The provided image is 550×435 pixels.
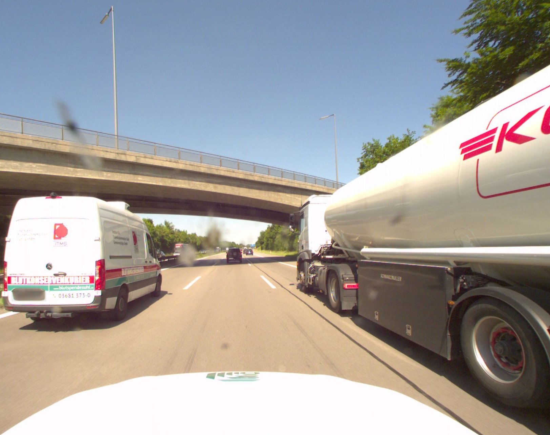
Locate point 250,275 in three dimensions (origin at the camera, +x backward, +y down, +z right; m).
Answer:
(-18.56, 3.28, -1.47)

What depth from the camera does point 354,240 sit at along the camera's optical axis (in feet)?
26.7

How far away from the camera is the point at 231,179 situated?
1143 inches

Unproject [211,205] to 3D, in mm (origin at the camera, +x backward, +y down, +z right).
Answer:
(-39474, -1376, -7940)

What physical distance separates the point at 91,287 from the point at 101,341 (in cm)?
92

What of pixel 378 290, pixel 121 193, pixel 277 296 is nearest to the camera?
pixel 378 290

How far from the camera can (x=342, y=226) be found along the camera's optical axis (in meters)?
8.52

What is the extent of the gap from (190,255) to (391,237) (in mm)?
51071

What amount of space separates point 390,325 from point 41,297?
5.14 metres

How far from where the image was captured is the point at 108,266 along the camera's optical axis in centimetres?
606

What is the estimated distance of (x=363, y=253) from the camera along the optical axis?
8148 mm

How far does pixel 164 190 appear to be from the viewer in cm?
2571

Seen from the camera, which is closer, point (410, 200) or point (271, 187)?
point (410, 200)

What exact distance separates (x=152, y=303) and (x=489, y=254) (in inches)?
309

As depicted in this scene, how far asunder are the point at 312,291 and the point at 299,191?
27.1 metres

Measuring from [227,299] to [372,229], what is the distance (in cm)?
501

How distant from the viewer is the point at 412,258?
5057mm

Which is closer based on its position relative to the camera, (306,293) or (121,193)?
(306,293)

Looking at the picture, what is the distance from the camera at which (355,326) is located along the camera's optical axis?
643 cm

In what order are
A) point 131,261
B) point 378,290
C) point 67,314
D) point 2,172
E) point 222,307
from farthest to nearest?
1. point 2,172
2. point 222,307
3. point 131,261
4. point 378,290
5. point 67,314

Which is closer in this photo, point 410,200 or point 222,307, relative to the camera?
point 410,200

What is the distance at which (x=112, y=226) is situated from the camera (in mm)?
6600

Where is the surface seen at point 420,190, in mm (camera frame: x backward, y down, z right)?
(-4807, -341, 1910)
